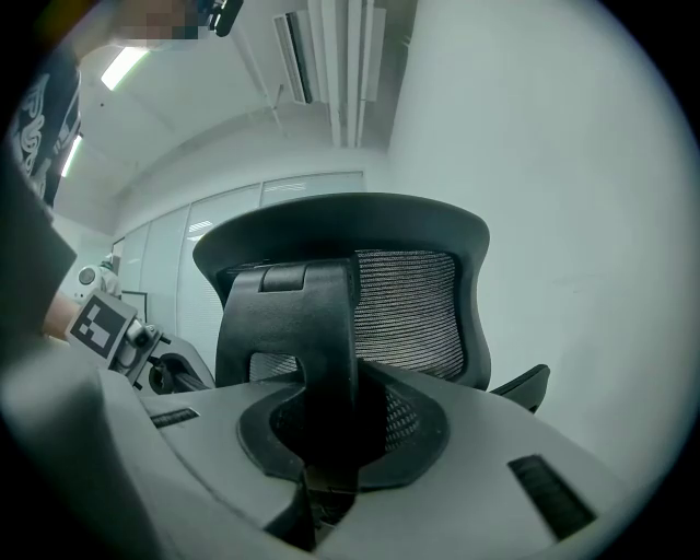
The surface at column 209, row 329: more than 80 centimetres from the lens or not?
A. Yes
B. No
A
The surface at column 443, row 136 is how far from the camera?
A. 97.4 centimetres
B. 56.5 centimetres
B
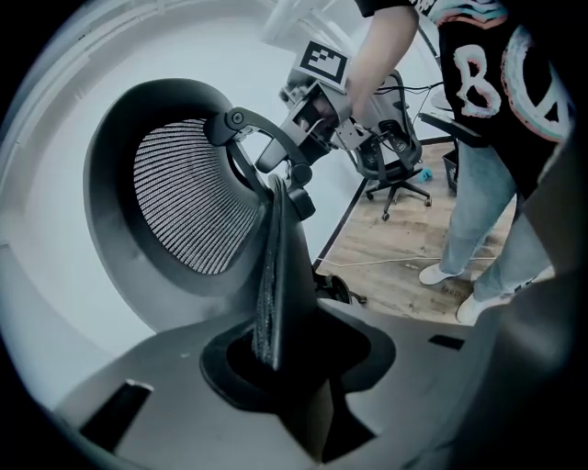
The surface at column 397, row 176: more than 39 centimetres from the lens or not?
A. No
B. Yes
B
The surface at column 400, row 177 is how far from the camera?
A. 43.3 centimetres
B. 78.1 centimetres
B
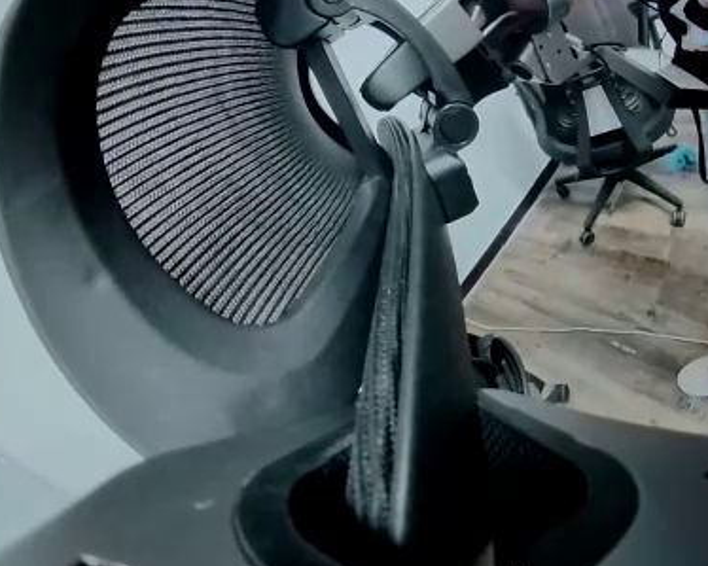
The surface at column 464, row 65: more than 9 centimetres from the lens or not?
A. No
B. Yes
B
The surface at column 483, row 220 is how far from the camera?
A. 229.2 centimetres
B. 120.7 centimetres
B
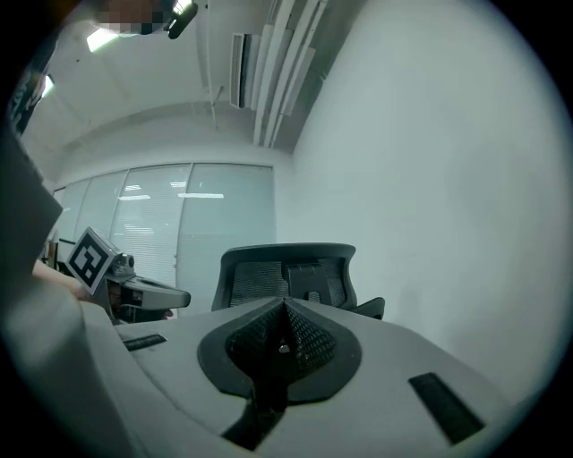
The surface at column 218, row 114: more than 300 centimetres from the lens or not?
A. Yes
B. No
B
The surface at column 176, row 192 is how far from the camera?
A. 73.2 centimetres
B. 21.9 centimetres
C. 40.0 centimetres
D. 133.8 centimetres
D
